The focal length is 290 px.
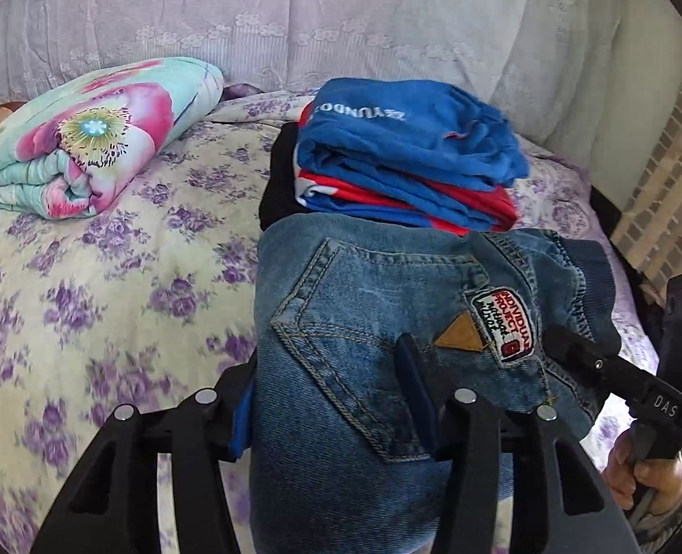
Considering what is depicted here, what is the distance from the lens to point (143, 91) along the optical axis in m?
0.26

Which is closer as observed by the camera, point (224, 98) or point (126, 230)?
point (126, 230)

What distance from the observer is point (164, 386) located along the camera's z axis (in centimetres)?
15.3

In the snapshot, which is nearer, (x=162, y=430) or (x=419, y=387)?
(x=162, y=430)

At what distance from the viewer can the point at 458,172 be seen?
0.22 meters

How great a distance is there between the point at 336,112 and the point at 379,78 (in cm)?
38.0

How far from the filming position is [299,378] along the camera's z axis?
0.10 m

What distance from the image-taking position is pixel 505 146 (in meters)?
0.24

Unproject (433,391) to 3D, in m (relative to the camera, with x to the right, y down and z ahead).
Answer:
(0.029, 0.036, 0.082)

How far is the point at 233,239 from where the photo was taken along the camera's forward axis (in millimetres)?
265

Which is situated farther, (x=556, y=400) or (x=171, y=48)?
(x=171, y=48)

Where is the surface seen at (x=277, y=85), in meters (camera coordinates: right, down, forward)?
(-0.132, -0.404, 0.500)

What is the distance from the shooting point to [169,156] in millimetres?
341

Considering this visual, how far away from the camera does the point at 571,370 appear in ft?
0.37

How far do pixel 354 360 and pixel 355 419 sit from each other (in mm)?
24

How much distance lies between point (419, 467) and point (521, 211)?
0.57 m

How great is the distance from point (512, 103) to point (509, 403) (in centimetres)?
69.4

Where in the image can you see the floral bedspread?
(81, 313)
